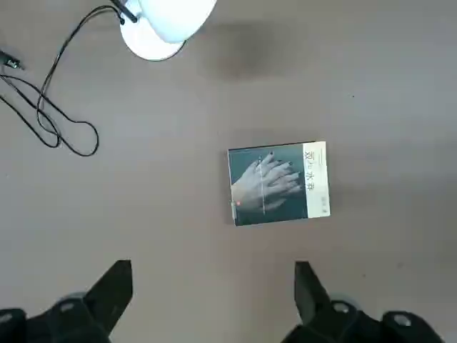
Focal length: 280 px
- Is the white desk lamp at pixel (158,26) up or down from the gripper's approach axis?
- It's up.
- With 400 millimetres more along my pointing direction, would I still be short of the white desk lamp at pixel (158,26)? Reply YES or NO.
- NO.
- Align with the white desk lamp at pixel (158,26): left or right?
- Should be left.
